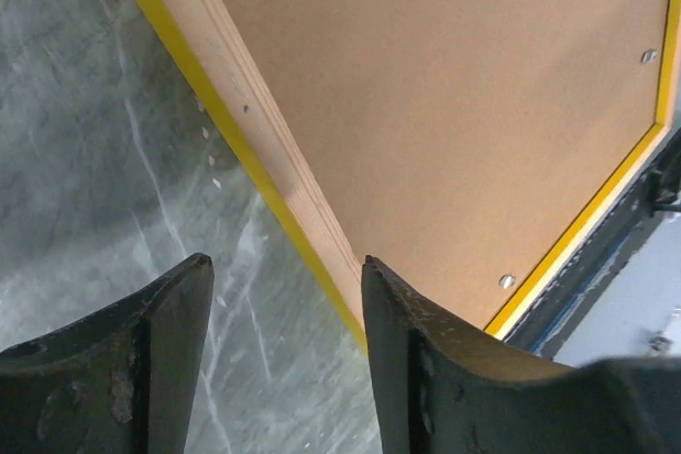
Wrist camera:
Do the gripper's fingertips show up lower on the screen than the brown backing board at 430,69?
yes

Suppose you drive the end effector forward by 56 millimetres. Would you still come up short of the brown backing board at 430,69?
yes

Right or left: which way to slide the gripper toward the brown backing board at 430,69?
right

